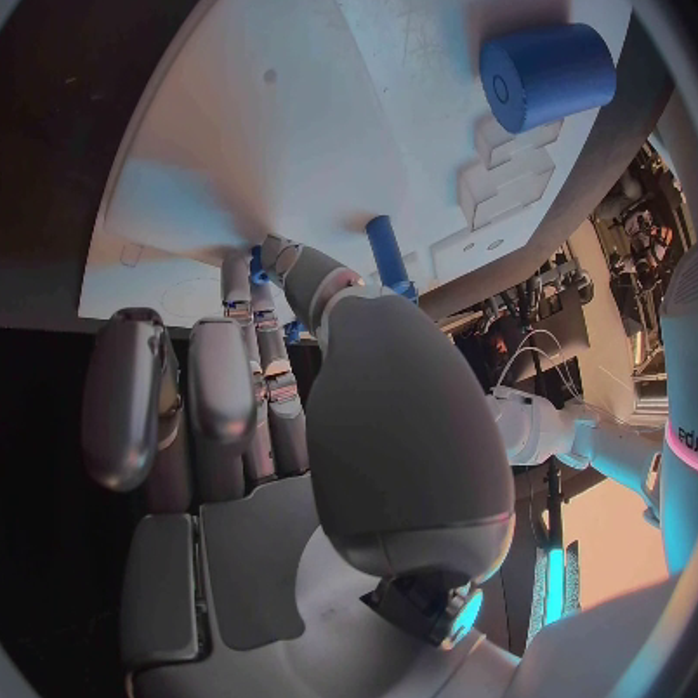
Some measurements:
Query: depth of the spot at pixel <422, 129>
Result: 9.6 centimetres.
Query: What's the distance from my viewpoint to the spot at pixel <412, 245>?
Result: 20.7 centimetres.
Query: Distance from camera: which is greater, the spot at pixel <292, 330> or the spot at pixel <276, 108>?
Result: The spot at pixel <292, 330>.
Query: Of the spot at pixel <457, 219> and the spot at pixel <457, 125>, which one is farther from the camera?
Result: The spot at pixel <457, 219>.
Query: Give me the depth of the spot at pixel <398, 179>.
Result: 12.6 centimetres.
